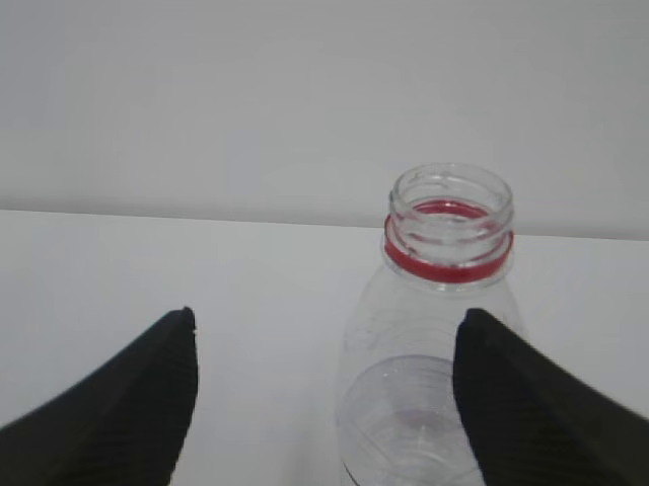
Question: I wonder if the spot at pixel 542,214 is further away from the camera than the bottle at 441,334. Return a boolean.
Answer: true

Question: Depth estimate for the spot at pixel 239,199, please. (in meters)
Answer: 0.488 m

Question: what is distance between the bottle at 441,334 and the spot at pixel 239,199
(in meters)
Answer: 0.385 m

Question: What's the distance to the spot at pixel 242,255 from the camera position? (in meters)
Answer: 0.434 m

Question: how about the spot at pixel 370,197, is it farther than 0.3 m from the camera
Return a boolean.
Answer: true

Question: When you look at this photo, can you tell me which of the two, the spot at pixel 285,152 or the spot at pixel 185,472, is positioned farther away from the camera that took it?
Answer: the spot at pixel 285,152

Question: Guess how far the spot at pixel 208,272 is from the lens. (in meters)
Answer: 0.418 m

